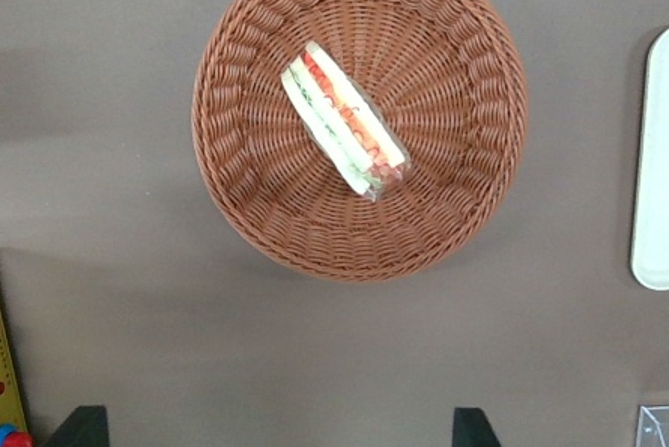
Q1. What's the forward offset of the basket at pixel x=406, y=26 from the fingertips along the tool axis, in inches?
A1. 15.5

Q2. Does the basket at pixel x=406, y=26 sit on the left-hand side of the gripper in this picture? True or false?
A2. False.

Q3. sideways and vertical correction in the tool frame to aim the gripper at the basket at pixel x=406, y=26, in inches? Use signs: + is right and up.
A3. [3.3, 6.8]

